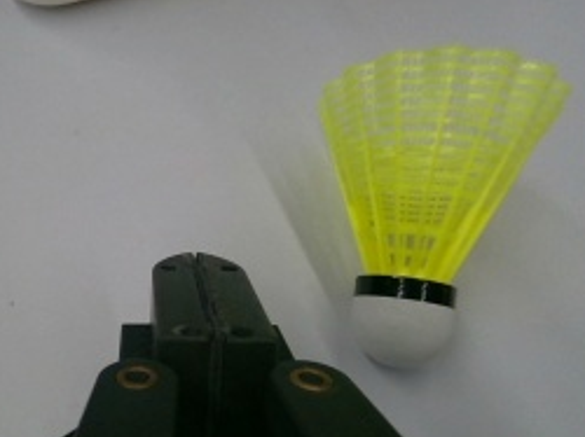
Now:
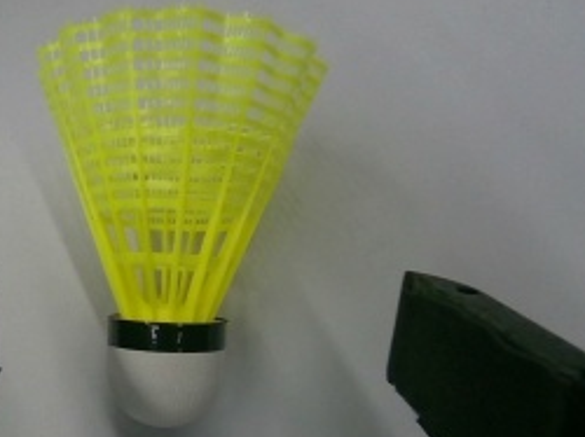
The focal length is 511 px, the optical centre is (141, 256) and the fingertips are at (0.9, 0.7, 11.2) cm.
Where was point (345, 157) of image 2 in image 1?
[520, 187]
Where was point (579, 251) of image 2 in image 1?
out of view
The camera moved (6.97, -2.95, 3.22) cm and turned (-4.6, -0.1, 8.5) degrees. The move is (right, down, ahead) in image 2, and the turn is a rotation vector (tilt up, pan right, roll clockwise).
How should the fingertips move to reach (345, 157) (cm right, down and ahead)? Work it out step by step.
Match in image 1: (520, 187)
Lens distortion: small
Corrected for the turn = (520, 187) rotated by (4.6, 0.1, -8.5) degrees = (511, 88)
Shift in x = 511 - 345 = 166 px
Pixels from centre = 511 - 141 = 370 px
Depth = (focal length × move right - pixels from centre × move ahead) / shift = (511 × 6.97 - 370 × 3.22) / 166 = (3561.67 - 1191.4) / 166 = 2370.27 / 166 = 14.3 cm
Right of the camera = (x - centre x) × depth / focal length = (345 - 141) × 14.3 / 511 = 5.7 cm
Down from the camera = (y - centre y) × depth / focal length = (157 - 256) × 14.3 / 511 = -2.8 cm
From the fingertips = (right, down, depth) - fingertips = (5.7, -2.8, 14.3) - (0.9, 0.7, 11.2) = (4.8, -3.5, 3.1) cm
If I closed now, would that point be between the fingertips? no
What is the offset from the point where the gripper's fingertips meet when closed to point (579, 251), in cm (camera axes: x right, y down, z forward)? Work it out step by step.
Match in image 1: out of view, so can't triangulate
Estimated depth ≈ 12.2 cm
Right of the camera = (x - centre x) × depth / focal length = (579 - 141) × 12.2 / 511 = 10.5 cm
Down from the camera = (y - centre y) × depth / focal length = (251 - 256) × 12.2 / 511 = -0.1 cm
From the fingertips = (right, down, depth) - fingertips = (10.5, -0.1, 12.2) - (0.9, 0.7, 11.2) = (9.6, -0.8, 1.0) cm
If I closed now, would that point be between the fingertips? no
